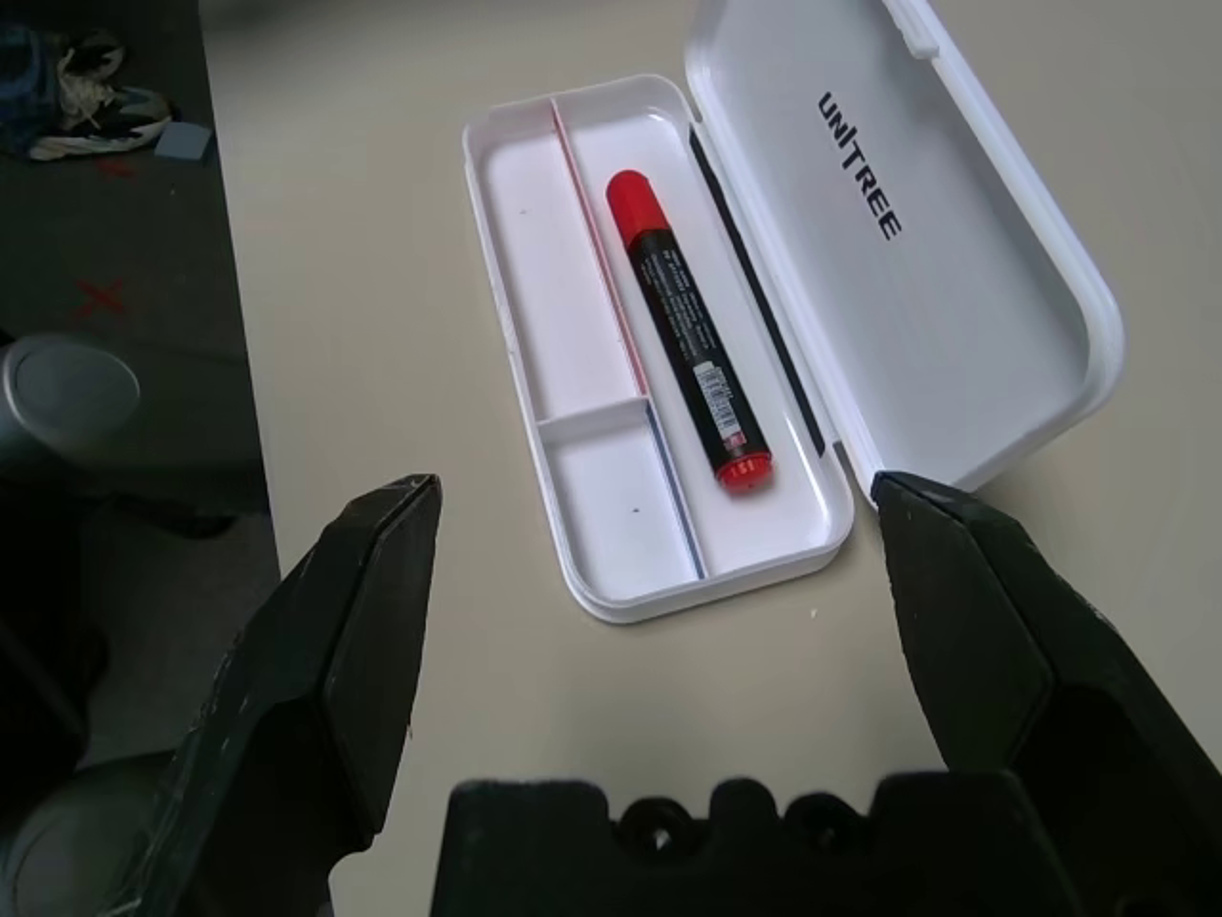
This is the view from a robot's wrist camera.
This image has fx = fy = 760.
From where this photo was taken, how far away is the red marker (centimeters)? Just the number. Answer: 24.3
width of the red marker (centimeters)? Just the number. Answer: 1.7
